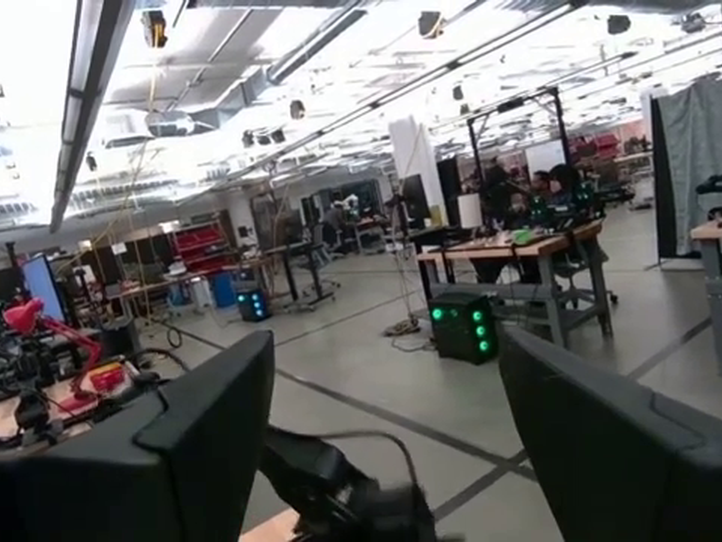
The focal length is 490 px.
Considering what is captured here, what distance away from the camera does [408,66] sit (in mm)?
5091

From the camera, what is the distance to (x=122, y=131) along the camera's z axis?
199.90 inches

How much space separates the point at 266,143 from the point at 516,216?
10.205ft

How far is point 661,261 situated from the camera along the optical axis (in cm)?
473.9

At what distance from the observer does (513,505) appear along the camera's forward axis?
2.08 meters

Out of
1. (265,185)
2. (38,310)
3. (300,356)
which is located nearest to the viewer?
(38,310)

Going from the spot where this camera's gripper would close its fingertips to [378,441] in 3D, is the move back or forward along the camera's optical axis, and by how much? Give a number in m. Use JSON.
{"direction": "forward", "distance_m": 2.733}

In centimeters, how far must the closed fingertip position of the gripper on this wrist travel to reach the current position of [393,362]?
396.9

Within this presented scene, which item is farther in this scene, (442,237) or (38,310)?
(442,237)

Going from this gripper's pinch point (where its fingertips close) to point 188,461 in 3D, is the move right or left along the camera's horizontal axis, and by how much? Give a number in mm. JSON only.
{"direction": "left", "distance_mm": 29}

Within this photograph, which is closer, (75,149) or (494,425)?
(494,425)

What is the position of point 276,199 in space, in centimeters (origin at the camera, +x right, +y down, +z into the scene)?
(-104.0, -86.9, 592.2)

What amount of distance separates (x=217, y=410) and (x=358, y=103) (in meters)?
5.62

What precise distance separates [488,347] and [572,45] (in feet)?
10.83

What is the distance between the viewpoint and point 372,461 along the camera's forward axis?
8.701 feet

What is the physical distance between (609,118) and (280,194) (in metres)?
3.73

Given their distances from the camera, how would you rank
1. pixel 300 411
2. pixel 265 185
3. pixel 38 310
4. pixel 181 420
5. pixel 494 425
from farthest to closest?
pixel 265 185
pixel 300 411
pixel 494 425
pixel 38 310
pixel 181 420

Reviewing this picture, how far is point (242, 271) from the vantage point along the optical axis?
19.901 feet

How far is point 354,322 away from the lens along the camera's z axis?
5.35 m

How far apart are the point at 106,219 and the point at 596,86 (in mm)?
5393

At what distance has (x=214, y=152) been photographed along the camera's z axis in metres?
5.49

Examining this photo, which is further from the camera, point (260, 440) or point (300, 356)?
point (300, 356)

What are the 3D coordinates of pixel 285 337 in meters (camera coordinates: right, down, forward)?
(-0.836, 0.731, 5.335)

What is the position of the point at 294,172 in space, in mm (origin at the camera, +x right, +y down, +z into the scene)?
(-792, -1156, 5717)

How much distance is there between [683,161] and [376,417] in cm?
335.0

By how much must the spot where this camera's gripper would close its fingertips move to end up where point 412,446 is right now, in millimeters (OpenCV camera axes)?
(274, 944, 2585)

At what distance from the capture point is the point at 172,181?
214.96 inches
